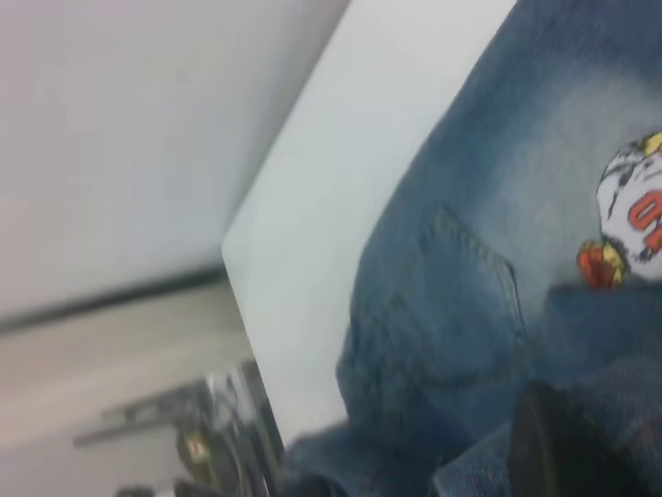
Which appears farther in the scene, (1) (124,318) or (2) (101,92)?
(1) (124,318)

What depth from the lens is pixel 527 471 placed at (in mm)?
115

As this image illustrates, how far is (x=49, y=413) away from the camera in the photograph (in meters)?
0.92

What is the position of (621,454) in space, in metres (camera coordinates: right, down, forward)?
(0.047, 0.031, 0.100)

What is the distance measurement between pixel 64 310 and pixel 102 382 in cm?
12.0

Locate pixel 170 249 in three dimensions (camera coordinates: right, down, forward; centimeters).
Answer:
(-20.9, -0.7, 85.1)

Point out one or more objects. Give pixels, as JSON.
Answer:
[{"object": "back pocket", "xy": [455, 300]}]

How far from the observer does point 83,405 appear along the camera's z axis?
3.094 feet

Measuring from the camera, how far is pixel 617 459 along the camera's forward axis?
0.323 ft

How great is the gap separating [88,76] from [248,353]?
0.65 m

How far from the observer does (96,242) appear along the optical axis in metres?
0.75

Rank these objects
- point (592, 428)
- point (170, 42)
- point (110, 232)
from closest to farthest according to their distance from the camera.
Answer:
point (592, 428) → point (170, 42) → point (110, 232)

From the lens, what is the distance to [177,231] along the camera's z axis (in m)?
0.80

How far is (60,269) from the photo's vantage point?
2.587 feet

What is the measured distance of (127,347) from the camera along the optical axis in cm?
94.6

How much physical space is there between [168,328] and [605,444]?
92.4cm

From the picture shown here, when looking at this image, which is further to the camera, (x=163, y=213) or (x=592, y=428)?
(x=163, y=213)

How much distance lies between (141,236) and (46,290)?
0.17 meters
